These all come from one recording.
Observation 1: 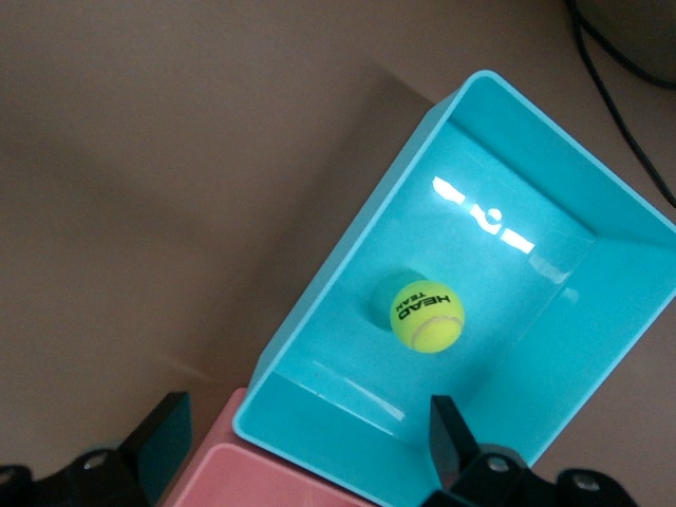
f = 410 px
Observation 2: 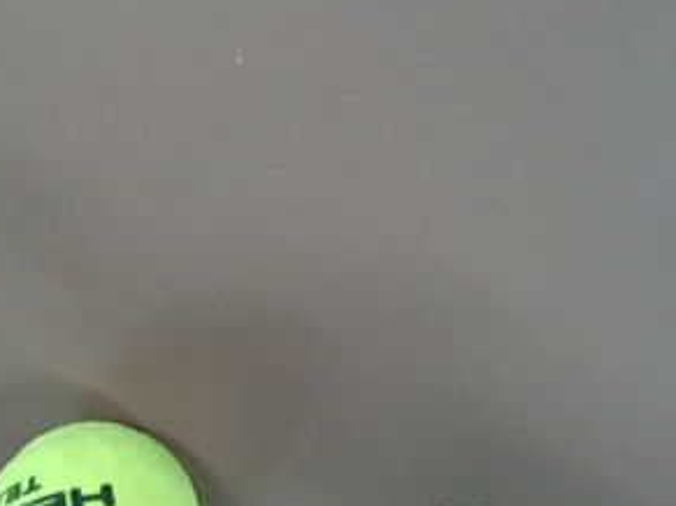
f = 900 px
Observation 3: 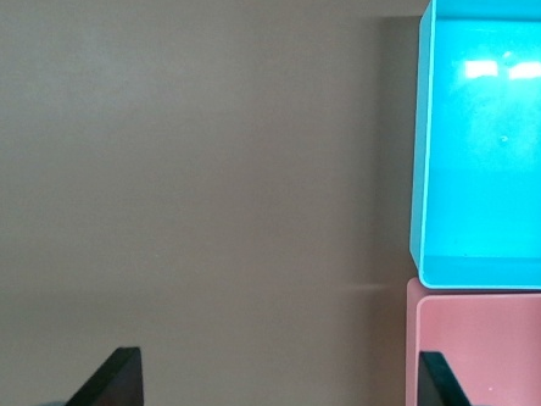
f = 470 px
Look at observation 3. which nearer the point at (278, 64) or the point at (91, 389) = point at (91, 389)
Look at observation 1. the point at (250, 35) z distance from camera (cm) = 33.7
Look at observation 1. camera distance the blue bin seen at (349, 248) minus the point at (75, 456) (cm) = -10.8
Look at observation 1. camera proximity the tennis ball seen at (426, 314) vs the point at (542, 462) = tennis ball seen at (426, 314)
